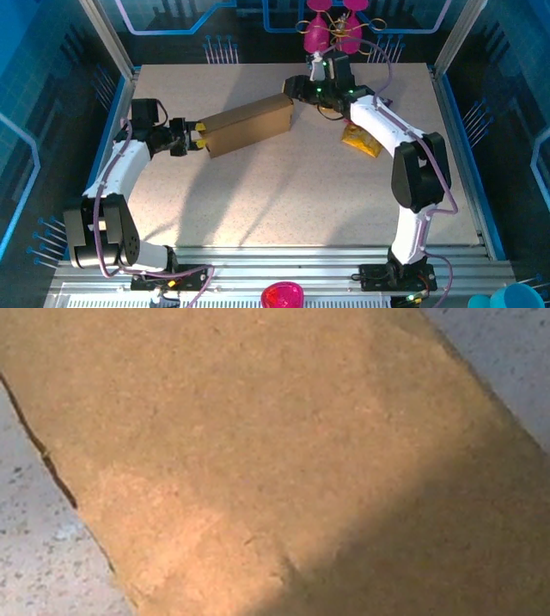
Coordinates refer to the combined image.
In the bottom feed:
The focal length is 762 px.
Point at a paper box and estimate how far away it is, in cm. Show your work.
Pixel: (312, 539)
Opposite edges: (92, 530), (436, 330)
Size in the image = √((436 - 92)² + (530 - 330)²) = 398 px
Actual size ≈ 5.6 cm
Distance = focal length · actual size / size in the image = 762 · 5.6 / 398 = 10.7 cm
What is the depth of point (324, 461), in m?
0.10
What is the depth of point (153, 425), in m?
0.11
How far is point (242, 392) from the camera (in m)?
0.10
